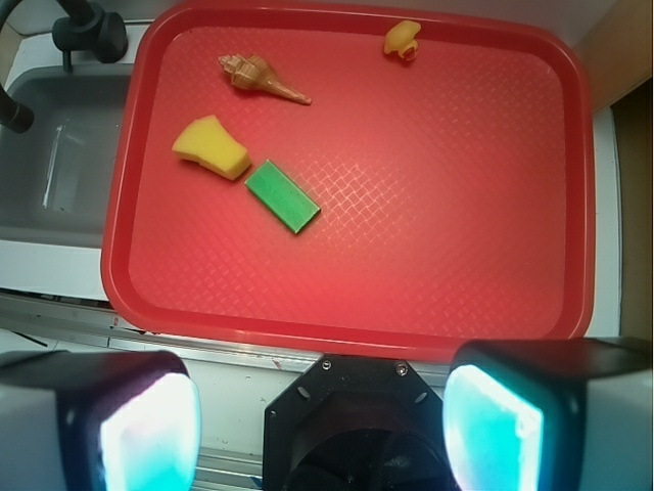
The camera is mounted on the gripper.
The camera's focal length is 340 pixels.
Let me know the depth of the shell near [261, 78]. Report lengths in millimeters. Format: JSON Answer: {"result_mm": 316}
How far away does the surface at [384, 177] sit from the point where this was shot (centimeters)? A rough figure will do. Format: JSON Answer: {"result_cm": 32}
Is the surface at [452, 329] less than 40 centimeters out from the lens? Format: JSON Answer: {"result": true}
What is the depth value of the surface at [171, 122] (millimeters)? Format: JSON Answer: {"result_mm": 329}
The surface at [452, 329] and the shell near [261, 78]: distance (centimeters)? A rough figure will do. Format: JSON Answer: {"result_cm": 30}
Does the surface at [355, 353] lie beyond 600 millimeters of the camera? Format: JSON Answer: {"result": false}
